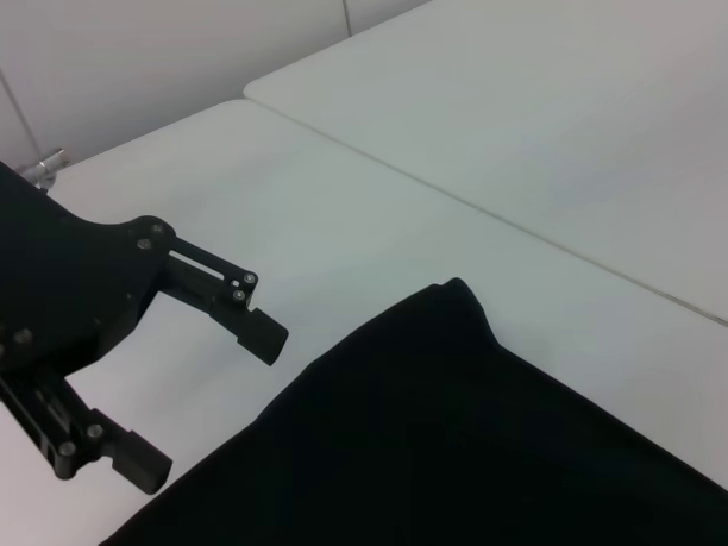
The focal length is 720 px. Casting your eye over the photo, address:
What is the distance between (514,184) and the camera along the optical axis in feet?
1.854

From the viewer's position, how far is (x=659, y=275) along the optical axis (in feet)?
1.488

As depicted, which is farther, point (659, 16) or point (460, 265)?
point (659, 16)

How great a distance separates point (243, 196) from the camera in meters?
0.630

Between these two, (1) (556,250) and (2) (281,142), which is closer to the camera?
(1) (556,250)

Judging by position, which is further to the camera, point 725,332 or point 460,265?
point 460,265

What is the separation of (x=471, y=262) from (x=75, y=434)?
0.306m

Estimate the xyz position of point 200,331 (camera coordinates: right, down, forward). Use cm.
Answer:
(-11.1, 4.0, 49.0)

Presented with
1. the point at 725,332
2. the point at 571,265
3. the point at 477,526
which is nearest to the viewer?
the point at 477,526

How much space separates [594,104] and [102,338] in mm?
513

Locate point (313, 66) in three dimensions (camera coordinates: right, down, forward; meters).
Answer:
(-0.059, -0.241, 0.844)

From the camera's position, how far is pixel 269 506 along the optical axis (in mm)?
361

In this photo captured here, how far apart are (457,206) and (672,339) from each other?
7.91 inches

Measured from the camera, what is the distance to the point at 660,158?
0.558 m

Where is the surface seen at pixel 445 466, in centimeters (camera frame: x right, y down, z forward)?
(4.1, 9.7, 36.0)

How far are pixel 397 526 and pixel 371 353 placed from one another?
0.389 feet

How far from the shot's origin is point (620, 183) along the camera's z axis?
0.541 m

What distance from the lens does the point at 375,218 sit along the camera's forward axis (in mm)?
563

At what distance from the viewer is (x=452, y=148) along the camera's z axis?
630mm

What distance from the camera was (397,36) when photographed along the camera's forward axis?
2.850 feet

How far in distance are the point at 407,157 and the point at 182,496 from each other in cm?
36.2

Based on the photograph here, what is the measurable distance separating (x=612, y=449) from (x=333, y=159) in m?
0.385

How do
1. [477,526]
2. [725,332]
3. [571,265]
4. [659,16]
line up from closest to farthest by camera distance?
1. [477,526]
2. [725,332]
3. [571,265]
4. [659,16]
